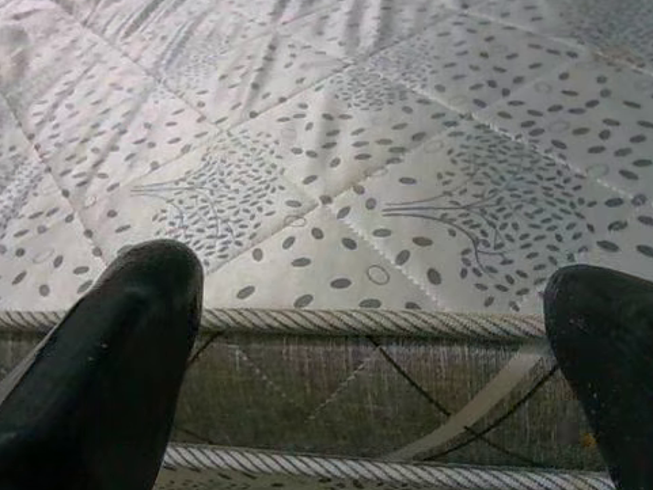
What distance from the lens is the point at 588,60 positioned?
328 millimetres

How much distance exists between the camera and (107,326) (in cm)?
7.1

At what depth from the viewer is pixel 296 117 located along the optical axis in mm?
342

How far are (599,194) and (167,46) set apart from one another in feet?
1.189

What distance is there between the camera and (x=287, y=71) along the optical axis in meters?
0.387

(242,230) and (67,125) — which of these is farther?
(67,125)

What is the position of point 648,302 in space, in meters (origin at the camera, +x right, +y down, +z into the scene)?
(0.045, 0.008, 0.075)

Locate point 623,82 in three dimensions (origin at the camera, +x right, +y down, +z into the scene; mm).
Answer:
(167, -92, 306)

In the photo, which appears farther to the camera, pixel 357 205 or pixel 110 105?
pixel 110 105

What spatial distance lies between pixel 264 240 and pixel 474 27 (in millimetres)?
229

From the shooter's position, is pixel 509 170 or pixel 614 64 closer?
pixel 509 170

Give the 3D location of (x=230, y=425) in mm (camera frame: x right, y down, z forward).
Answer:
(-44, 82, 253)

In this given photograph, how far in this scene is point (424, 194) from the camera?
0.884 ft

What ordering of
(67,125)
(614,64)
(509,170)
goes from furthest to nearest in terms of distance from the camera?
(67,125) → (614,64) → (509,170)

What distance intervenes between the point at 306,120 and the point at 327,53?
0.086m

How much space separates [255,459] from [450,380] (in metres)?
0.100

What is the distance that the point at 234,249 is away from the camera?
27.0cm

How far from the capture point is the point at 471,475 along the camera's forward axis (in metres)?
0.226

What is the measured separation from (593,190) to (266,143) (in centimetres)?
18.0

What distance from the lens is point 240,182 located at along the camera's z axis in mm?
307

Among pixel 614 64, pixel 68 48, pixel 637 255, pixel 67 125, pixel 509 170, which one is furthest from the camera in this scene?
pixel 68 48

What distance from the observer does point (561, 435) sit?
21.6 centimetres

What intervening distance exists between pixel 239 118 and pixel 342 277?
159mm
